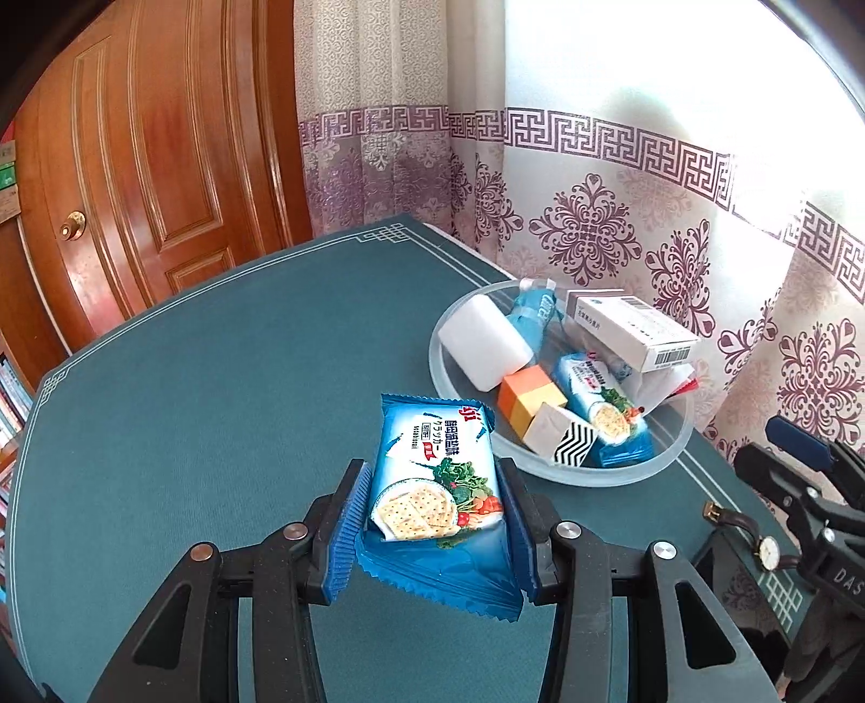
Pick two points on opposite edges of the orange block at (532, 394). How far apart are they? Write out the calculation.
Real span ≈ 4.3 cm
Edge pixels: (503, 417), (551, 380)
Apparent span = √((551 − 503)² + (417 − 380)²) = 61 px
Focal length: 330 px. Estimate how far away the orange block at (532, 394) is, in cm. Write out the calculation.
Distance from the camera = focal length × real span / apparent span = 330 × 4.3 / 61 = 23.3 cm
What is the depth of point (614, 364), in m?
0.23
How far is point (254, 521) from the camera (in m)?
0.18
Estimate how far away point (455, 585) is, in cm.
8.9
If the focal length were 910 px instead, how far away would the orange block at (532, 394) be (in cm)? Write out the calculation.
Distance from the camera = focal length × real span / apparent span = 910 × 4.3 / 61 = 64.1 cm
